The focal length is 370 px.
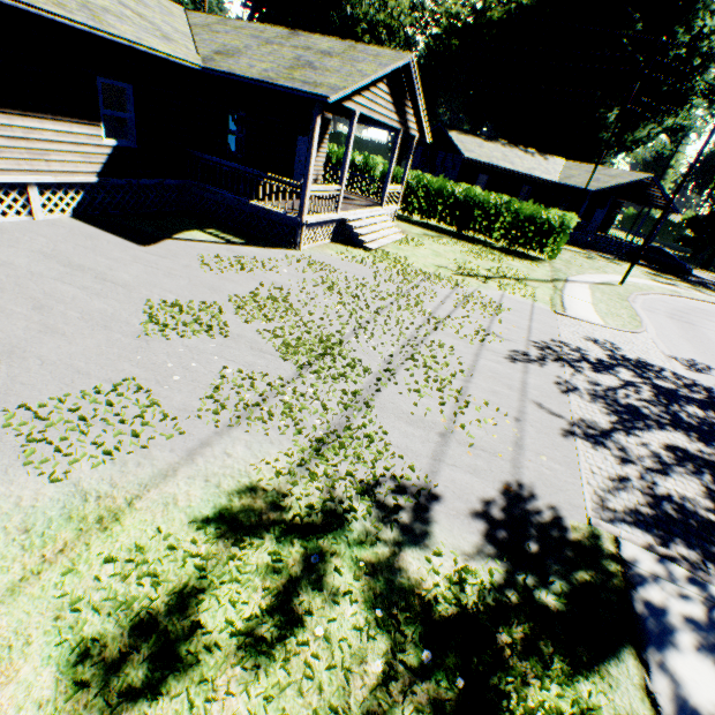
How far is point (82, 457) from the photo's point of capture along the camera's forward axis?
416cm

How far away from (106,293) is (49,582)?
5.85 meters

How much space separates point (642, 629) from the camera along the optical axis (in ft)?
12.4

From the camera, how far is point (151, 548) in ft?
11.6

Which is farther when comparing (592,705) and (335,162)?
(335,162)

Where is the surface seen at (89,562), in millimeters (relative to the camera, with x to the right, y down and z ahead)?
(-2385, 1821, 3312)

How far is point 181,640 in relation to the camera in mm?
2973

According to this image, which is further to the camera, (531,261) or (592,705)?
(531,261)

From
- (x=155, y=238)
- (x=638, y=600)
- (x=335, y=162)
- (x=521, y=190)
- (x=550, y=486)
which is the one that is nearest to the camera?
(x=638, y=600)

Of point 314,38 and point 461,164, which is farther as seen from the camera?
point 461,164

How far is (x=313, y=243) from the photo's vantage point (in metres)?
13.7

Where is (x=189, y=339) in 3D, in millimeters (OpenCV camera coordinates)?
(-3008, -323, 6666)

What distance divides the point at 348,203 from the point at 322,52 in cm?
596

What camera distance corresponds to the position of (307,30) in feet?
176

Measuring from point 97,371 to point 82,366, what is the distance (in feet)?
0.85

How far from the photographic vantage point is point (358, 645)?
3.20m

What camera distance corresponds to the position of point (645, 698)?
10.6 ft

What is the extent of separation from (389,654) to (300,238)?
11736 mm

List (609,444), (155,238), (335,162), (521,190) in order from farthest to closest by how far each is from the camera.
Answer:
(521,190), (335,162), (155,238), (609,444)

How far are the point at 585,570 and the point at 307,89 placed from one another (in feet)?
39.8

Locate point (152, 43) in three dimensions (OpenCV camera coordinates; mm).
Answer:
(-5406, -8312, 9853)

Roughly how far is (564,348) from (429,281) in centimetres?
492

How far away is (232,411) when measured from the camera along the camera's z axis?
17.5ft
